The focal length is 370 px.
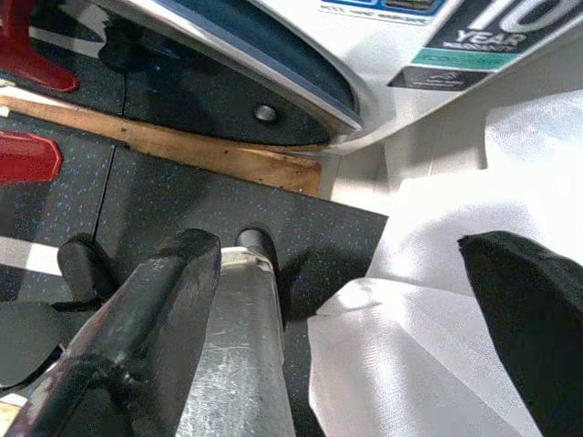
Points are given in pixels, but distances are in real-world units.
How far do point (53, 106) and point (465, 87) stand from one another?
2.181 ft

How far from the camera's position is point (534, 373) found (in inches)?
2.95

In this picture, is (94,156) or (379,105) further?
(94,156)

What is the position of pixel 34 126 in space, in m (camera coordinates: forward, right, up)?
(0.606, -0.424, 0.146)

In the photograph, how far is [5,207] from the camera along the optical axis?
0.597 metres

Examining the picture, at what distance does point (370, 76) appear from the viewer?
0.697ft

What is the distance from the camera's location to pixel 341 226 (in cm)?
64.3

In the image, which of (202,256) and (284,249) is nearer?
(202,256)

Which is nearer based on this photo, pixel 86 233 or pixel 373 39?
pixel 373 39

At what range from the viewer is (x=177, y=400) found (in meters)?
0.070

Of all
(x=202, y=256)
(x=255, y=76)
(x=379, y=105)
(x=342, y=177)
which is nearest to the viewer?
(x=202, y=256)

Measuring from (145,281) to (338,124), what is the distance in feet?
0.577

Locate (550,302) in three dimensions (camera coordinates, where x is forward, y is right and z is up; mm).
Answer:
(69, 48, -17)

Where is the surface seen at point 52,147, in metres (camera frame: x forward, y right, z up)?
(0.584, -0.380, 0.107)

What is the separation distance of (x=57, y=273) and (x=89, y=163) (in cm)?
19.2

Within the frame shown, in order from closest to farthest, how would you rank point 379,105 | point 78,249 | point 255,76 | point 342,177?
point 255,76
point 379,105
point 78,249
point 342,177

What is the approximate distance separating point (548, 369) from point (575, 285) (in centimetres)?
1.7

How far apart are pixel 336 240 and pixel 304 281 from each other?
0.091 meters

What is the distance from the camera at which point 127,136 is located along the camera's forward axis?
2.159 ft

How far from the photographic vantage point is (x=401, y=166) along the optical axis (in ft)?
2.243

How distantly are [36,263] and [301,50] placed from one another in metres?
0.623

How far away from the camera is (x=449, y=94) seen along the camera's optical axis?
234 mm

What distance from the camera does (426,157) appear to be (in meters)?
0.572
